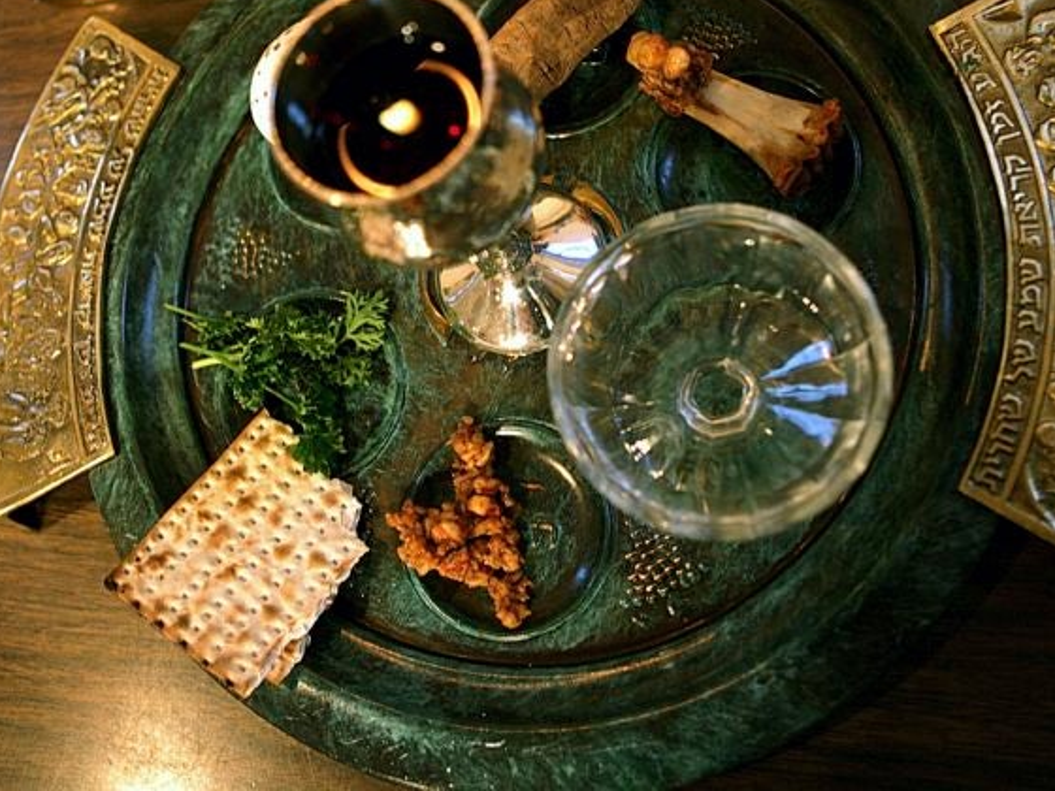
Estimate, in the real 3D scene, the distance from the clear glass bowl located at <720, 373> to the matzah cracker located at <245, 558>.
About 170mm.

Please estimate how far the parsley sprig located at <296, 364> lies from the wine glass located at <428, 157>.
About 101mm.

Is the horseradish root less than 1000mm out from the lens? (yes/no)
Yes.

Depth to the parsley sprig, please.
About 496mm.

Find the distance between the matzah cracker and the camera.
About 484mm.

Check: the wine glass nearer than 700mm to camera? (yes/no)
Yes.

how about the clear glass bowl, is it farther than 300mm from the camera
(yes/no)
Yes.

